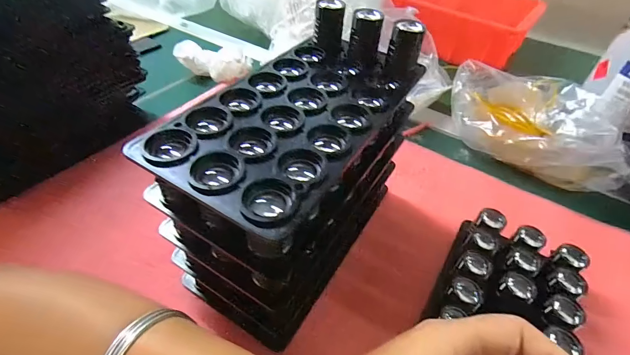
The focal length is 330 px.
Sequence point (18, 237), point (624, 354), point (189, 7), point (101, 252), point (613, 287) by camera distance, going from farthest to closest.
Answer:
point (189, 7), point (101, 252), point (18, 237), point (613, 287), point (624, 354)

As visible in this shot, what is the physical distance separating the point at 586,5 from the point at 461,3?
0.717 metres

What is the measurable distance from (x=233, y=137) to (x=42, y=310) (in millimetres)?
169

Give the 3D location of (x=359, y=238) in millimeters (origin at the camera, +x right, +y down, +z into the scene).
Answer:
(41, 56, 307)

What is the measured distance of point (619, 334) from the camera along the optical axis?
0.869 feet

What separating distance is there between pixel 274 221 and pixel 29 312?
0.178 m

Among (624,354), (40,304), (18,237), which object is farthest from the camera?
(18,237)

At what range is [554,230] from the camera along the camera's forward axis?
0.322 meters

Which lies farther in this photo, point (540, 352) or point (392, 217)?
point (392, 217)

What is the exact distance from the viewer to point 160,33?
1.975ft

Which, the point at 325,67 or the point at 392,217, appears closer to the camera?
the point at 325,67

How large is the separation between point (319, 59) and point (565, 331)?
0.257 meters

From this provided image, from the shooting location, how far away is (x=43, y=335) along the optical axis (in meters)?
0.212

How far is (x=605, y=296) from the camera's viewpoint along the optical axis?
11.21 inches

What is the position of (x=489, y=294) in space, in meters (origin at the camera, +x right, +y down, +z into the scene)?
(0.134, 0.090, 0.255)

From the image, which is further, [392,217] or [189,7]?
[189,7]

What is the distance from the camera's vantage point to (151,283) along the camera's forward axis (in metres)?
0.476

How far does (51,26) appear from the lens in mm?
328

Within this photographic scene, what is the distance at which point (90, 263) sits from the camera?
401mm

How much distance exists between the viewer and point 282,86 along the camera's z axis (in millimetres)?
224

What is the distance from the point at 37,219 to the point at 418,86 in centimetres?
46.8

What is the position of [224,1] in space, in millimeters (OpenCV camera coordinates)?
(-159, -312, 590)

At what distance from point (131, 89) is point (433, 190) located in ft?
1.218
